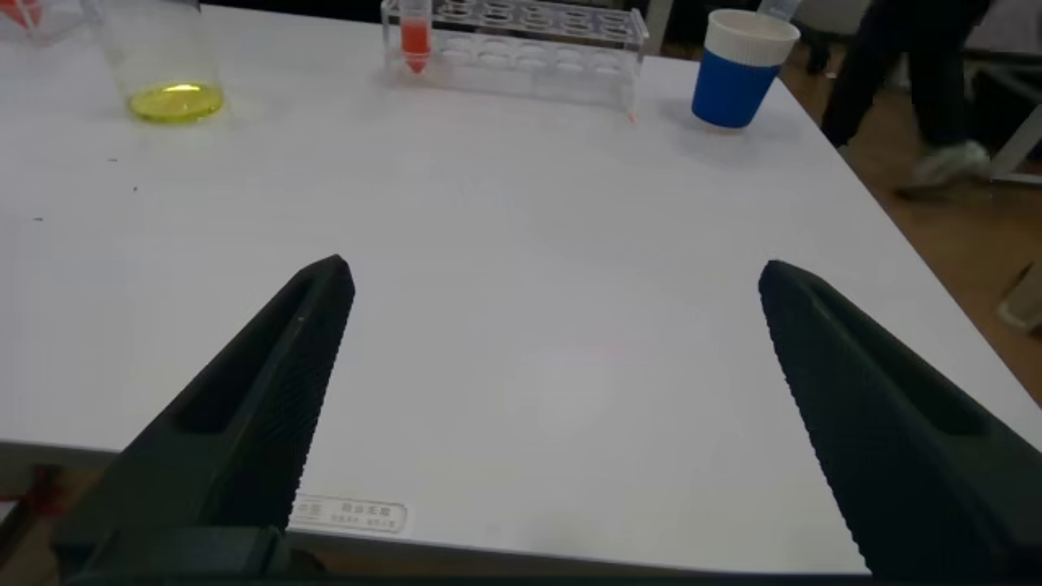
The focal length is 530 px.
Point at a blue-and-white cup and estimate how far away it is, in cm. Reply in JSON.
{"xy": [751, 39], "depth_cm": 43.8}
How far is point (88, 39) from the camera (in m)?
0.52
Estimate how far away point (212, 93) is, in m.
0.43
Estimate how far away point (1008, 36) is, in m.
3.06
